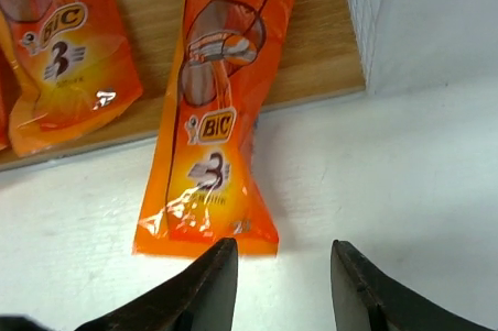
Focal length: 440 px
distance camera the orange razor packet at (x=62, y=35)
22.4 centimeters
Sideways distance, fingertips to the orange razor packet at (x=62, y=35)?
left by 11.3 centimeters
